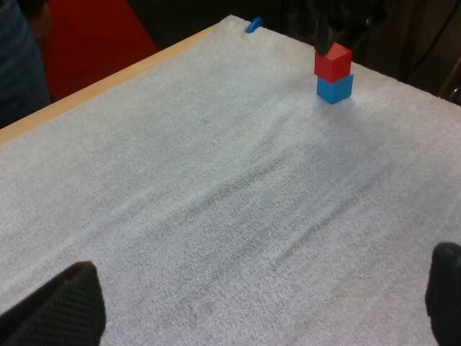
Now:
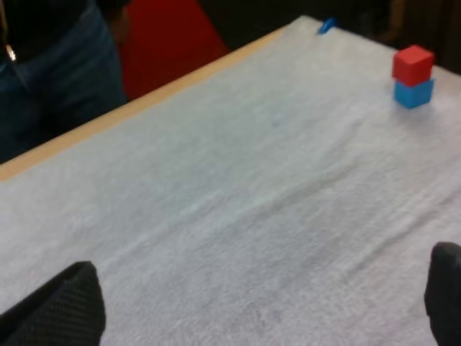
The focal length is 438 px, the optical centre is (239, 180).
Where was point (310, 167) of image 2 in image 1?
[240, 162]
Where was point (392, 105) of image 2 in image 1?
[316, 100]
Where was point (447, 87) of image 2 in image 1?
[365, 82]
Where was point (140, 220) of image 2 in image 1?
[67, 223]
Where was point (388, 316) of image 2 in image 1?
[314, 298]
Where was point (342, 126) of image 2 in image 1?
[270, 121]
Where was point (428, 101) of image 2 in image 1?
[348, 96]
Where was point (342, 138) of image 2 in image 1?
[270, 132]
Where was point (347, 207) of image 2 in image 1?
[275, 198]
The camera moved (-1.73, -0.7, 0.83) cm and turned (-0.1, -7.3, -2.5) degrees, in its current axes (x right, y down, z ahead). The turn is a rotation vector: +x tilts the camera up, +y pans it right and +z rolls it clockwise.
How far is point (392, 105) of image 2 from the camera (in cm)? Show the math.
Match in image 1: (316, 100)
Lens distortion: small
Without the rotation = (316, 100) rotated by (0.1, 7.3, 2.5) degrees = (379, 101)
Shift in x = 379 - 392 = -13 px
Pixels from centre = 379 - 239 = 140 px
Depth = (focal length · move right - pixels from centre · move ahead) / shift = (438 · (-1.73) - 140 · 0.83) / (-13) = (-757.74 - 116.2) / (-13) = -873.94 / (-13) = 67.2 cm
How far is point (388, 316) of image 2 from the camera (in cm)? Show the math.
Match in image 1: (314, 298)
Lens distortion: small
Without the rotation = (314, 298) rotated by (0.1, 7.3, 2.5) degrees = (368, 305)
Shift in x = 368 - 388 = -20 px
Pixels from centre = 368 - 239 = 129 px
Depth = (focal length · move right - pixels from centre · move ahead) / shift = (438 · (-1.73) - 129 · 0.83) / (-20) = (-757.74 - 107.07) / (-20) = -864.81 / (-20) = 43.2 cm
